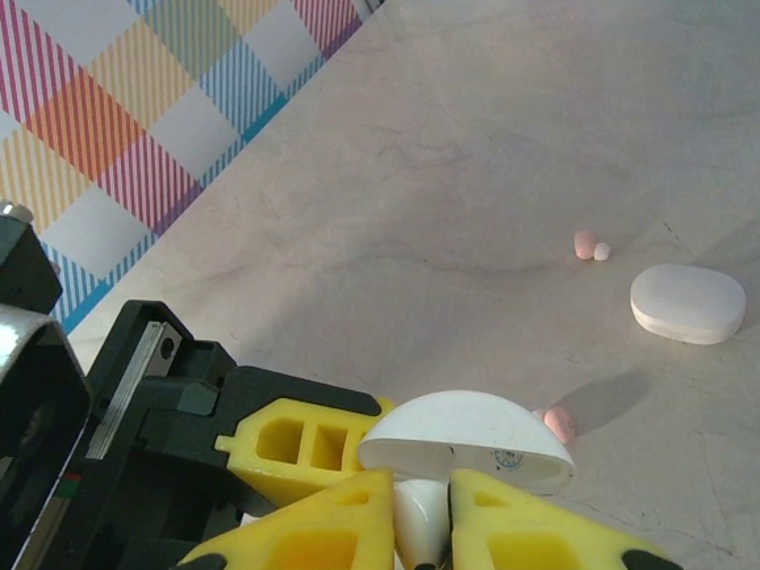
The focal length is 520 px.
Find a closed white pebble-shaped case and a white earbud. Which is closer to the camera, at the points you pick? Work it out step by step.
Closed white pebble-shaped case: at (688, 304), depth ≈ 28.8 cm
White earbud: at (424, 520), depth ≈ 8.0 cm
Comparison: 8.0 < 28.8
Closer: white earbud
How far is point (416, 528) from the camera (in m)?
0.08
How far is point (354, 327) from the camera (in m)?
0.41
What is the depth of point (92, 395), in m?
0.12
